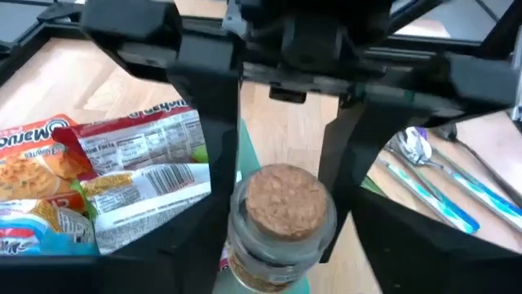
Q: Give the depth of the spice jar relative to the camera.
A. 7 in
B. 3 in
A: B
